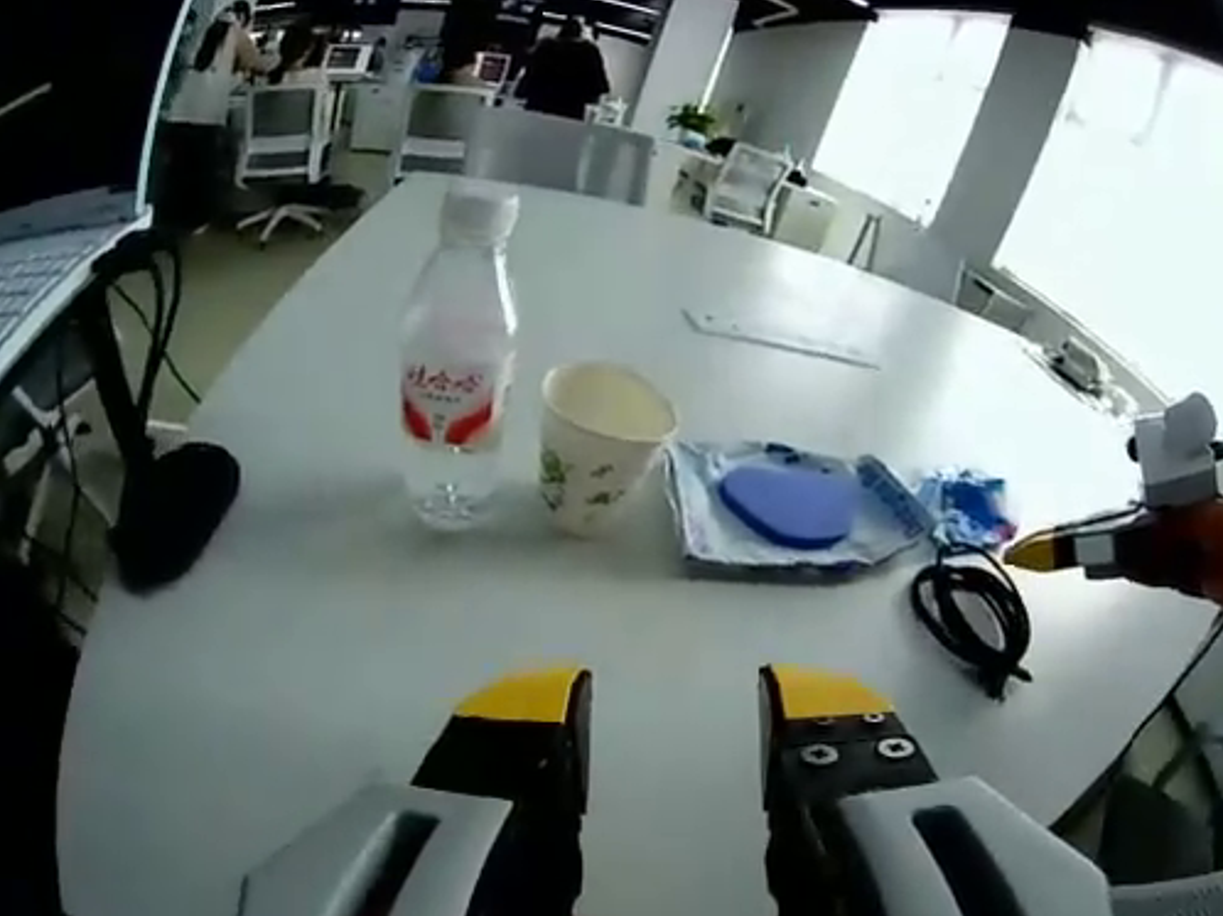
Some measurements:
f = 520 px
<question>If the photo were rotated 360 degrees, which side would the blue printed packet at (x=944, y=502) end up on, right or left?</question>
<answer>right</answer>
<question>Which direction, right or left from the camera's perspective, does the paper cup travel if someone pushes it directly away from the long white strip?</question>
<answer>left</answer>
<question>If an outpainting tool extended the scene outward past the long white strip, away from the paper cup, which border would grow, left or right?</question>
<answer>right</answer>
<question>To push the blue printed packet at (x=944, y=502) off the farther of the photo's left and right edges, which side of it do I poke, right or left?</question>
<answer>right</answer>
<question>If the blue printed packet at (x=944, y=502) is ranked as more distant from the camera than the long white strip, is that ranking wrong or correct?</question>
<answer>wrong</answer>
